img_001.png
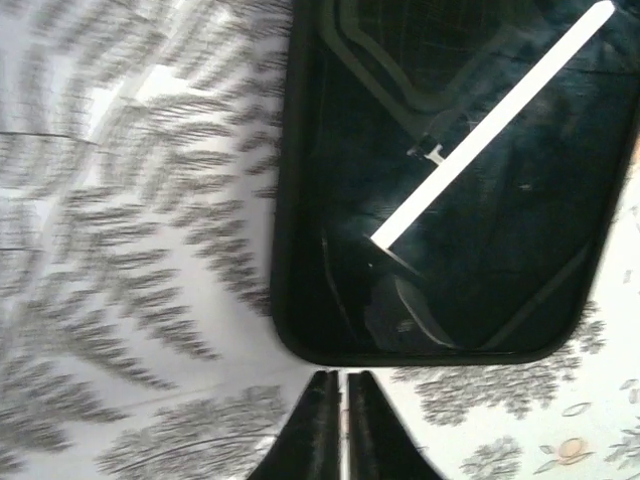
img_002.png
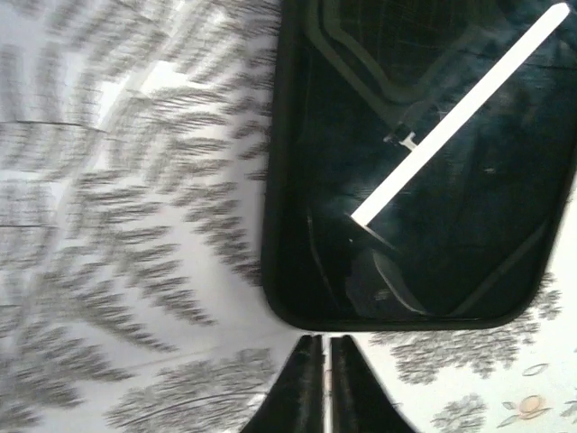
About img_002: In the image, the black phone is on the right.
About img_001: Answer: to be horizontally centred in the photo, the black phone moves left.
